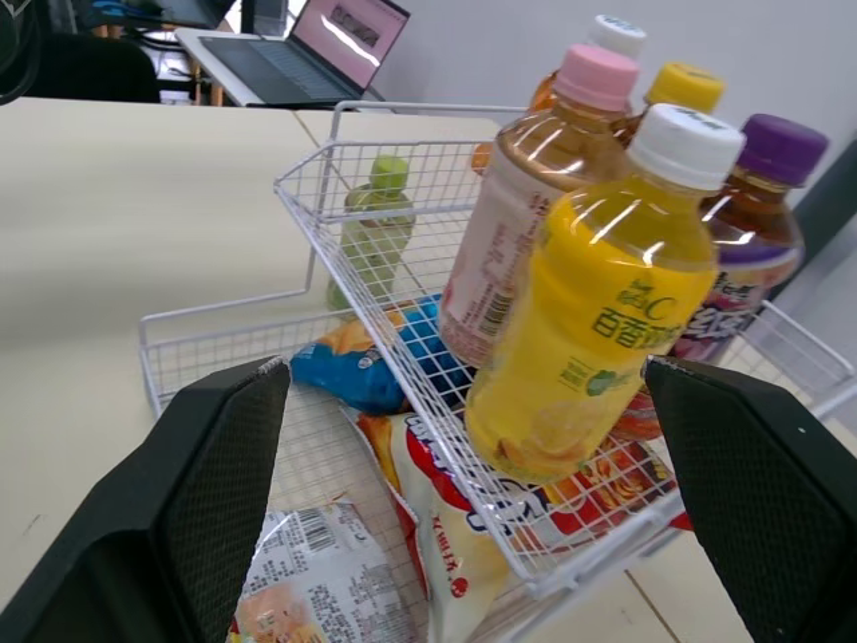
Q1. I need the white cap at (x=683, y=146) at the laptop. Do I move it left or right in the picture?
A1. left

Q2. Which direction in the image, down or up, should the laptop be moved toward the white cap at (x=683, y=146)?
A2. down

Q3. Is the white cap at (x=683, y=146) narrow enough to go between the gripper's fingers at their full opening of 6 centimetres?
A3. Yes

Q4. To get to the laptop, which way along the depth axis does the white cap at (x=683, y=146) move, closer to the camera or farther from it?
A4. farther

